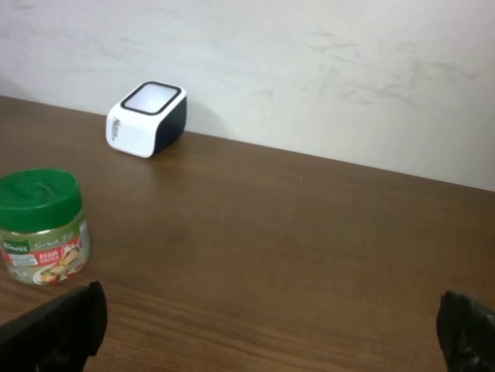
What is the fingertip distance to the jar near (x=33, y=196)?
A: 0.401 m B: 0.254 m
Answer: B
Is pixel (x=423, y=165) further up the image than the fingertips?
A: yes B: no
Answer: A
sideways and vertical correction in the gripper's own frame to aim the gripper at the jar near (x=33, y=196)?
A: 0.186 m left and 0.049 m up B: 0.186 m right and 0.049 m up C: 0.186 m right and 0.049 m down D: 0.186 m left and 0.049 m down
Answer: D
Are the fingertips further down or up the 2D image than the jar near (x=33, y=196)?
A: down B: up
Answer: A
